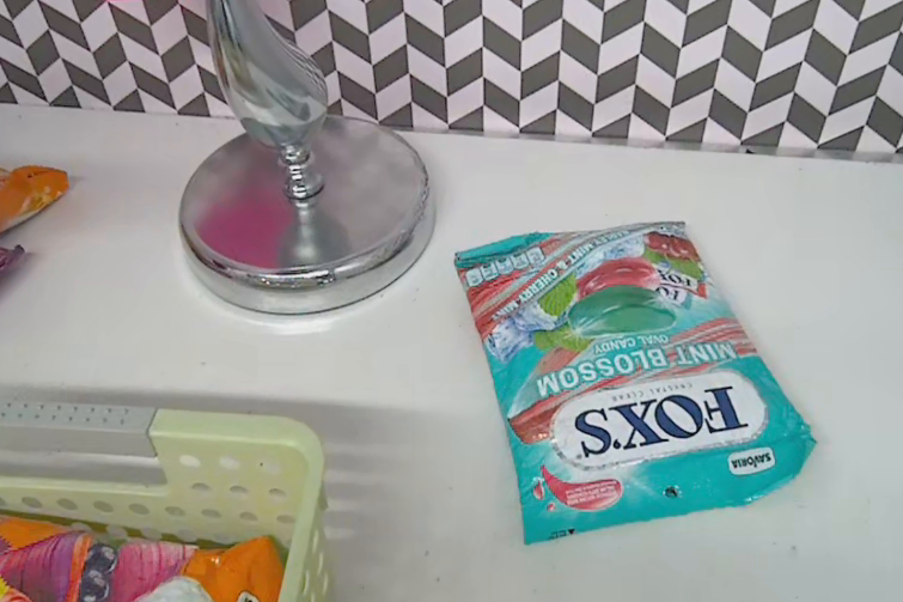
- If the robot turned its wrist camera as little as possible so that the teal candy bag seen at [656, 424] just slipped out of view, would it turn left or right?
- Left.
- If you had to point to where the teal candy bag seen at [656, 424] isn't, would you point left or right of centre?
- Left.
